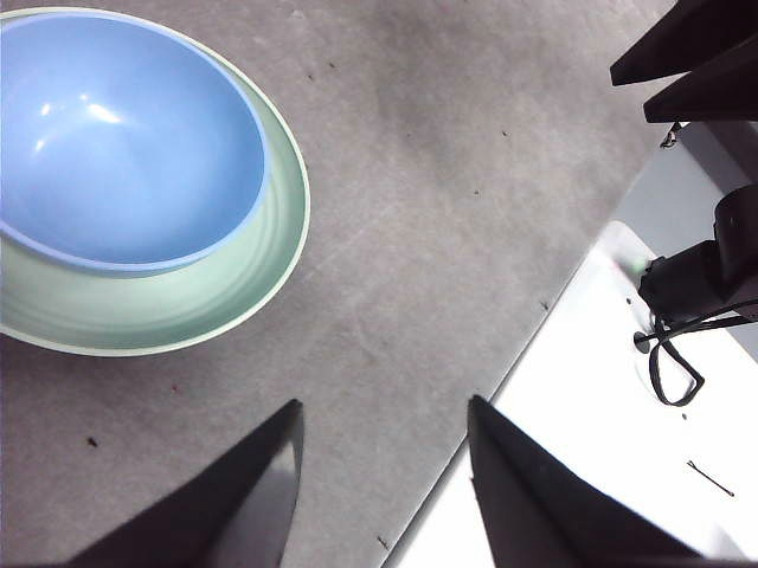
Operator: Determine the lateral and vertical displacement of the end effector required to align it with the blue bowl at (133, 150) in the end effector's frame. A rough figure will do. Say it as you would aloud.
Robot: left one hundred thirty-three millimetres and up thirty-eight millimetres
Operator: How far ahead along the tool axis is the green plate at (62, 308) from the TCP? A rough figure will do. Say it as you would aloud.
Robot: one hundred five millimetres
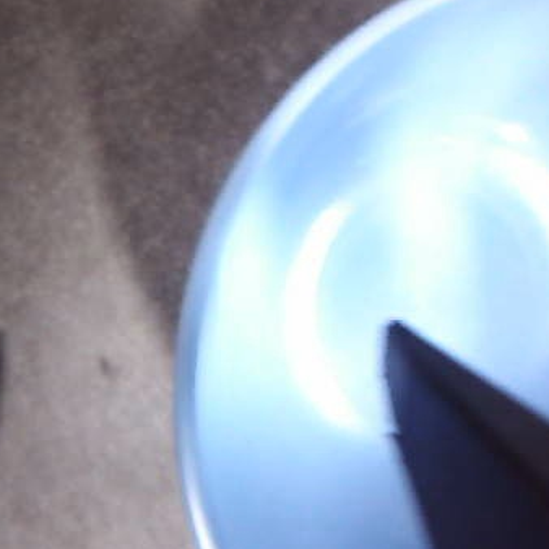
Operator: Determine the lateral and vertical displacement of the end effector required to align it with the blue bowl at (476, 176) in the end effector's frame. A rough figure will do. Say it as you would aloud.
Robot: right sixty-two millimetres and up eleven millimetres
Operator: How far ahead along the tool axis is the blue bowl from the TCP? A rough figure will do. Say it as you would aloud.
Robot: forty-nine millimetres
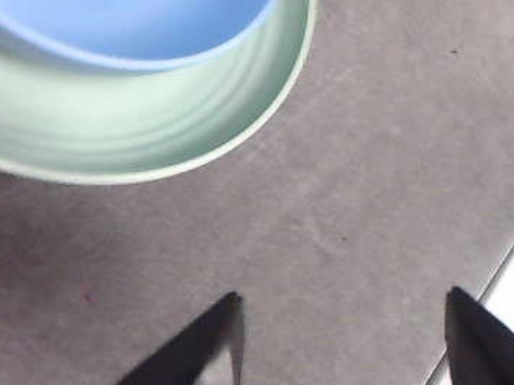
Operator: How far ahead along the tool axis is the green plate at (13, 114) from the TCP? A rough figure will do. Say it as you would aloud.
Robot: one hundred thirty-four millimetres
